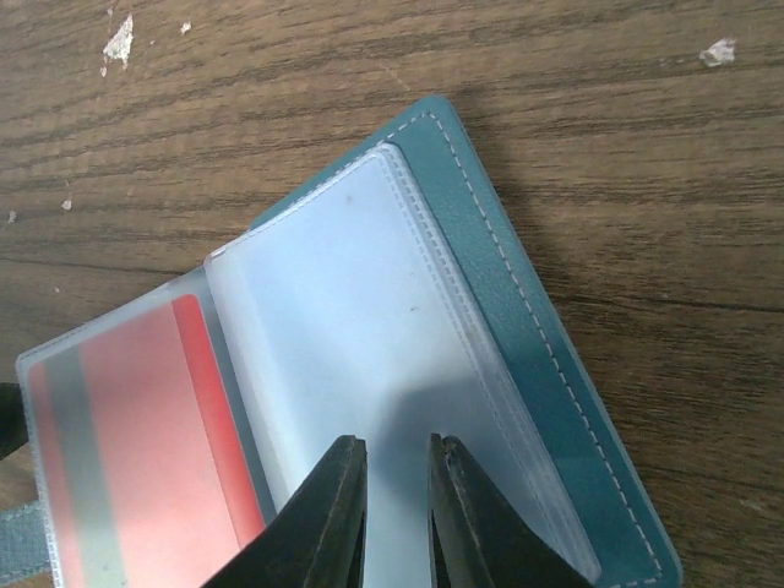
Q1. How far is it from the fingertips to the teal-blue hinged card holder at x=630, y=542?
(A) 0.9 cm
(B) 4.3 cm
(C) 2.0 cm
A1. B

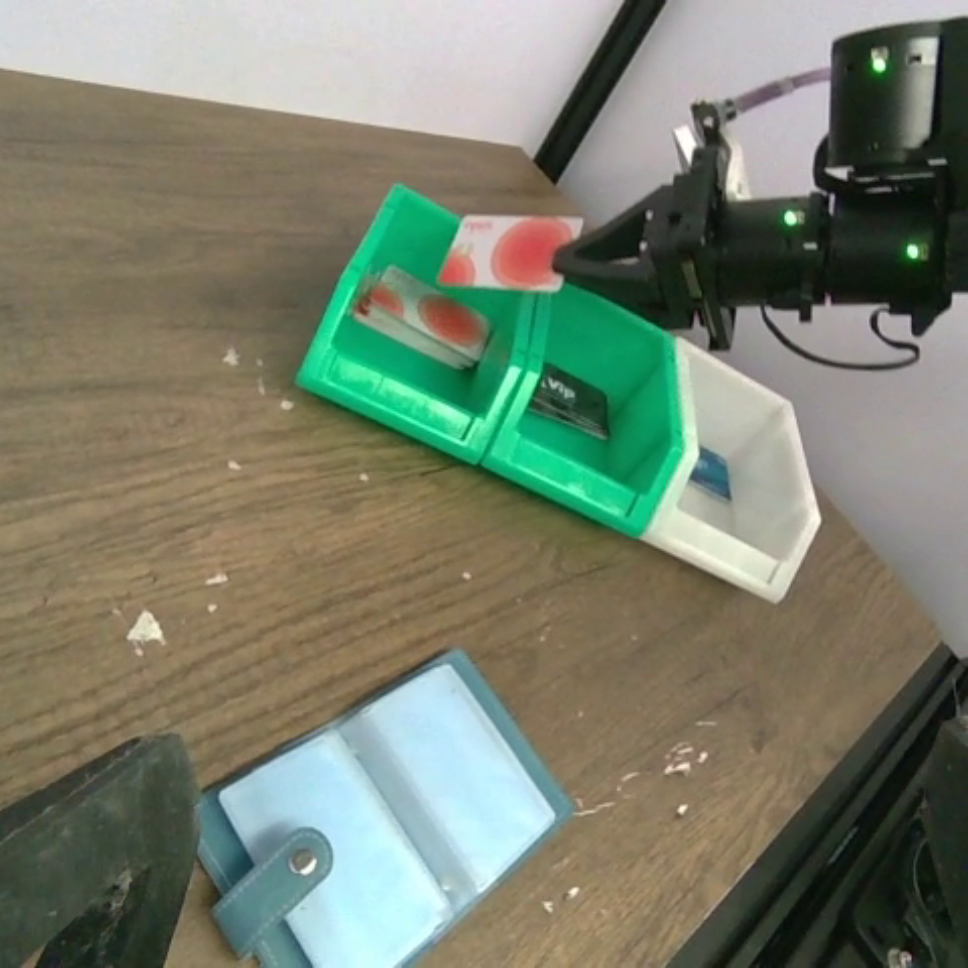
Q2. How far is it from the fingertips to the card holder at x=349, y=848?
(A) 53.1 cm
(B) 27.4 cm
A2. B

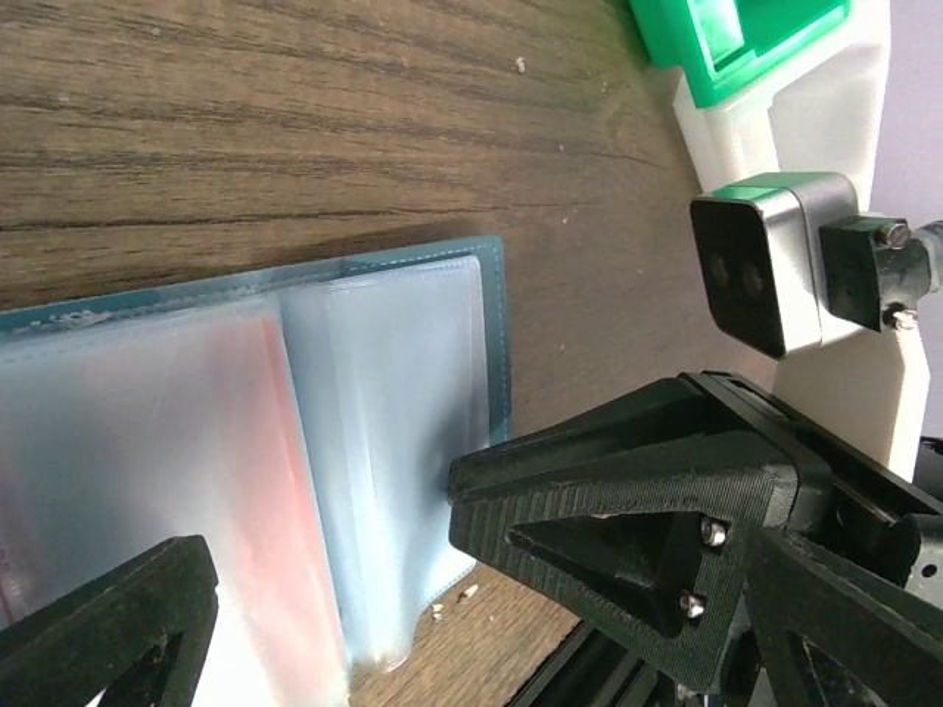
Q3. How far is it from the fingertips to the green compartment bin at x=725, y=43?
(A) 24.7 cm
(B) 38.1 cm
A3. A

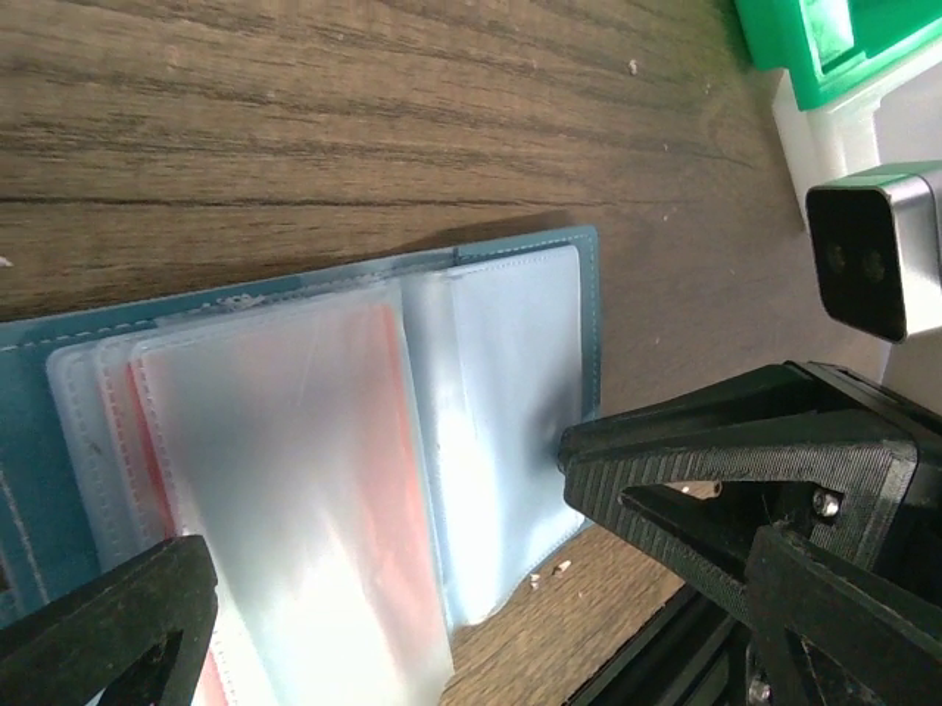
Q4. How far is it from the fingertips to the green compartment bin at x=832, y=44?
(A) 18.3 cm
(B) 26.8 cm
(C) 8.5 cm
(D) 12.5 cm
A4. B

